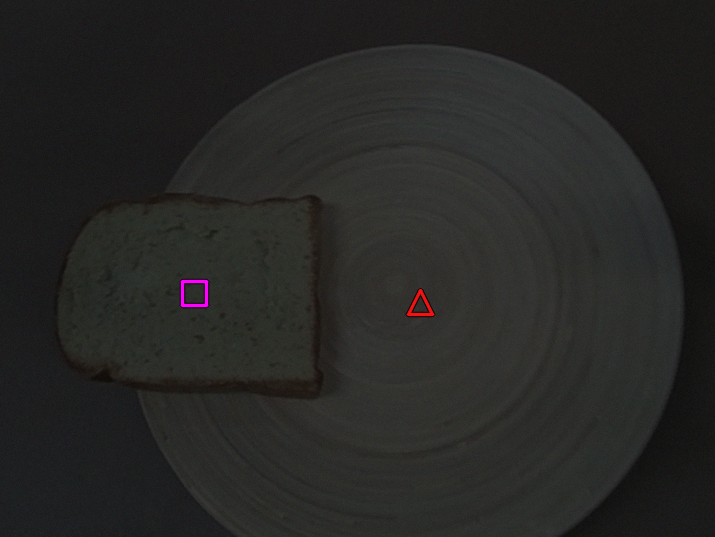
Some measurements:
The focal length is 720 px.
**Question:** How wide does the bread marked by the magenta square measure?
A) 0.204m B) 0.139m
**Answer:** B)

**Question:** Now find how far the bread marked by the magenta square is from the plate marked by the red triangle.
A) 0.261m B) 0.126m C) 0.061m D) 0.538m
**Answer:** B)

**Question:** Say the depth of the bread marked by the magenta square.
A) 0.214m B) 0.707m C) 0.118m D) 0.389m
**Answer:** D)

